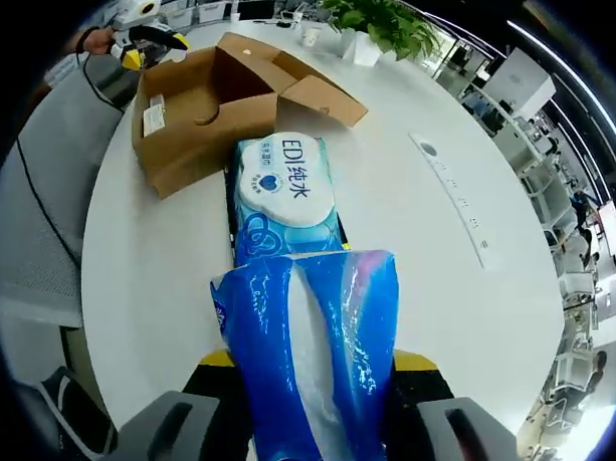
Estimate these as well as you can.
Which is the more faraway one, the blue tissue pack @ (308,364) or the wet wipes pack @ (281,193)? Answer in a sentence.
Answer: The farther one is the wet wipes pack.
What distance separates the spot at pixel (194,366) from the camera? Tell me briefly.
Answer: 14.2 cm from the camera.
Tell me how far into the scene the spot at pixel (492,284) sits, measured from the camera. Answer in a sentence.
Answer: It's 24.6 cm away.
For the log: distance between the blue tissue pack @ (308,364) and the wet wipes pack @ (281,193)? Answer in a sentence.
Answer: It comes to 12.0 cm.
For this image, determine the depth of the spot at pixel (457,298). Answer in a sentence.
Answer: It's about 22.1 cm away.
